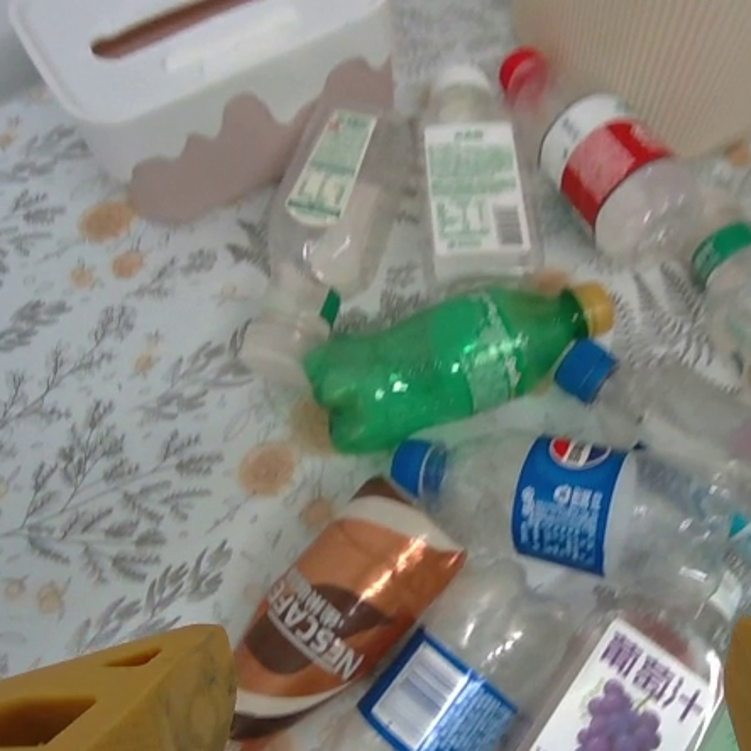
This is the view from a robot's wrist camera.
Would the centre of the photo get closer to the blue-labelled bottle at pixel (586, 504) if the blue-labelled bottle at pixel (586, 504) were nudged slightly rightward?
No
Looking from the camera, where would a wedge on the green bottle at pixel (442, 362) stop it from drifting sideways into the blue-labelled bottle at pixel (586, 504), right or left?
Right
